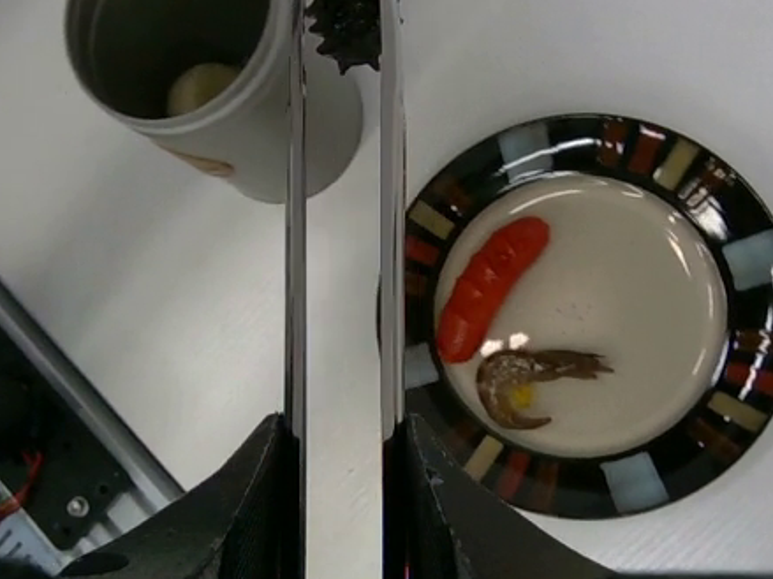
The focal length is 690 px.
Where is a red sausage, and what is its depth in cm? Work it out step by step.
Location: (515, 245)
Edges: (440, 354), (532, 217)
Apparent span = √((532 − 440)² + (354 − 217)²) = 165 px
Real span ≈ 9.3 cm
Distance from the camera = focal length × real span ÷ apparent span = 690 × 9.3 ÷ 165 = 38.9 cm
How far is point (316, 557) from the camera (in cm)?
43.1
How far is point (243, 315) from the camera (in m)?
0.451
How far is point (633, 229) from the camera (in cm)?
38.7
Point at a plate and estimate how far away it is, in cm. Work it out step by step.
Location: (664, 275)
Edges: (602, 115), (602, 518)
Apparent span = 518 − 115 = 403 px
Real span ≈ 22.0 cm
Distance from the camera = focal length × real span ÷ apparent span = 690 × 22.0 ÷ 403 = 37.7 cm
